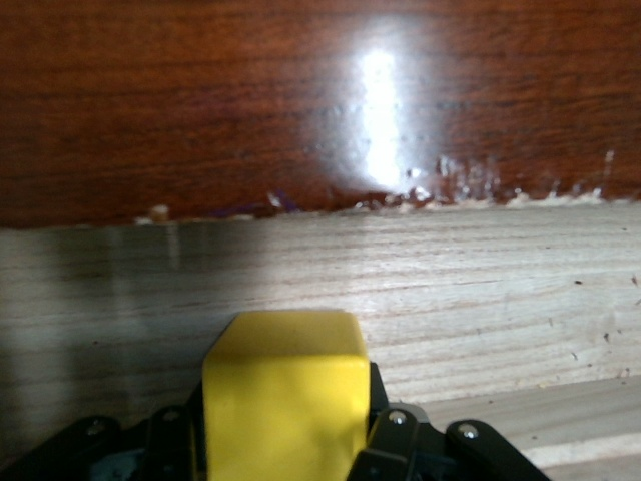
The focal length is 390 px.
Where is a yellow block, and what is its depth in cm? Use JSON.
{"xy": [285, 373], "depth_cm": 12.0}
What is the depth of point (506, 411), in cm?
17.5
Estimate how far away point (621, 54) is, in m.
0.078
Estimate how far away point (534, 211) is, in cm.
17.6
